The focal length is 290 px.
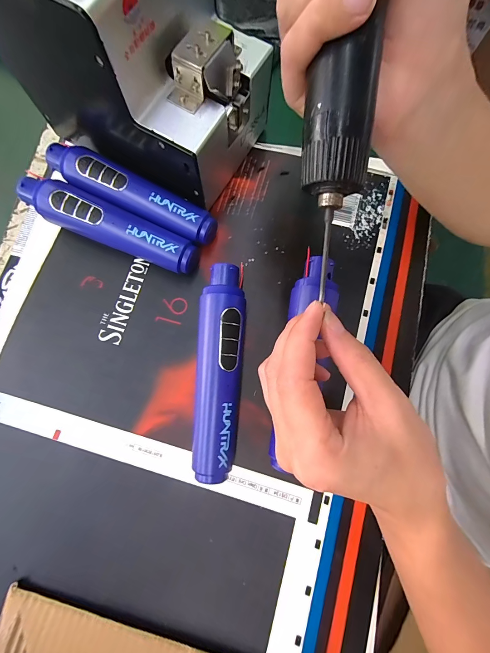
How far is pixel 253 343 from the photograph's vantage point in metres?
0.270

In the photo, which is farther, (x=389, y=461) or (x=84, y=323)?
(x=84, y=323)

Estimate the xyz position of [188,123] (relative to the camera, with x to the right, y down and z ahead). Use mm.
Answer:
(-43, -157, 222)

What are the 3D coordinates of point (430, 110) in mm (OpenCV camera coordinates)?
(103, -119, 159)

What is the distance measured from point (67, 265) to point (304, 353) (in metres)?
0.255

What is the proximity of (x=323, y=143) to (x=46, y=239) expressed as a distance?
0.911 feet

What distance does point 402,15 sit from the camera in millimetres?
136

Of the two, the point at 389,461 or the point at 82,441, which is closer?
the point at 389,461

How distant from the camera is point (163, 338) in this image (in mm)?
269

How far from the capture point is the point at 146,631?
21.5cm

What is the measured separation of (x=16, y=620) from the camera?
0.216 metres

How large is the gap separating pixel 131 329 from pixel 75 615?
0.223 m

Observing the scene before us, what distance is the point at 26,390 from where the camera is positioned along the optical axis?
25.8 centimetres

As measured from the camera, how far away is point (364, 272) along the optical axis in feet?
0.907

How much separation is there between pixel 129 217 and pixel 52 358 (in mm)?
147

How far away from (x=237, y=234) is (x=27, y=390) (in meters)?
0.241

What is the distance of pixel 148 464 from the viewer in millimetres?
245

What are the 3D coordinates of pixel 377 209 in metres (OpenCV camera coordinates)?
(0.132, -0.117, 0.287)

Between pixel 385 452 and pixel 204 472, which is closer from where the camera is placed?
pixel 385 452

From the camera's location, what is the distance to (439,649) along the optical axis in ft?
0.644

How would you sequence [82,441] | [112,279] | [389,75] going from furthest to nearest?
[112,279]
[82,441]
[389,75]

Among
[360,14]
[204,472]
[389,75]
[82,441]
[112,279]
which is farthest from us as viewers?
[112,279]

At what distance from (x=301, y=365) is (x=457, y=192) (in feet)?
0.657
